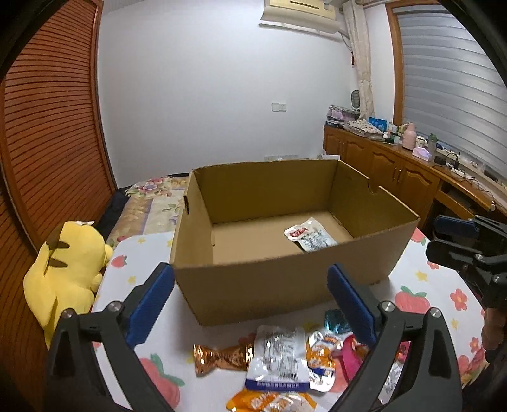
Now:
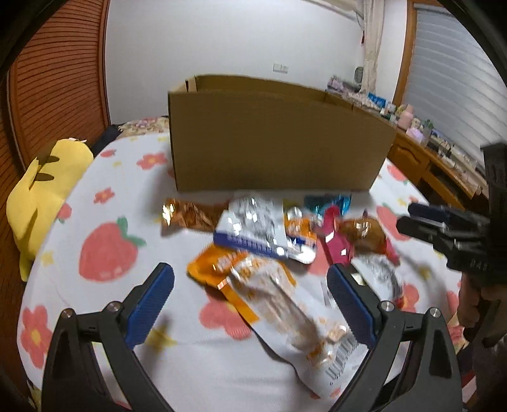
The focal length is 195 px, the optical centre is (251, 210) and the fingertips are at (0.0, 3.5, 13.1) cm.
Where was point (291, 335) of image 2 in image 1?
out of view
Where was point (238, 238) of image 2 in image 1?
[266, 382]
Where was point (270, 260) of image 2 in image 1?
[294, 396]
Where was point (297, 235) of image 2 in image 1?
[317, 367]
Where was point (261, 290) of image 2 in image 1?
out of view
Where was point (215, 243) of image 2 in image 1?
[246, 387]
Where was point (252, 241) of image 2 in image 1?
[279, 382]
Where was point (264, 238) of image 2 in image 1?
[288, 377]
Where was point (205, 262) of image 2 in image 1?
[240, 400]
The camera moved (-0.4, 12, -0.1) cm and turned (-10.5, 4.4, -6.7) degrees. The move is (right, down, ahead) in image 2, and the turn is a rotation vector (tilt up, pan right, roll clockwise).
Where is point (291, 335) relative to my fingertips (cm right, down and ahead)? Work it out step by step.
Match in image 1: out of view, so can't triangulate
Depth by eye ≈ 11.4 cm
Right of the camera ≈ 2.8 cm
Down from the camera ≈ 8.8 cm
From the fingertips = (right, down, depth) − fingertips = (2.8, 8.8, 11.4) − (0.0, 3.5, 13.1) = (2.8, 5.3, -1.7) cm
Is that point where the fingertips would close? no
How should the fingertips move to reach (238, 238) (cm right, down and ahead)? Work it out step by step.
Match in image 1: (266, 382)
Lens distortion: too large to triangulate
Depth by eye ≈ 16.7 cm
Right of the camera = (x − centre x) × depth / focal length = (238 − 251) × 16.7 / 195 = -1.1 cm
Down from the camera = (y − centre y) × depth / focal length = (238 − 210) × 16.7 / 195 = 2.4 cm
From the fingertips = (right, down, depth) − fingertips = (-1.1, 2.4, 16.7) − (0.0, 3.5, 13.1) = (-1.1, -1.1, 3.6) cm
Is that point where the fingertips would close? no
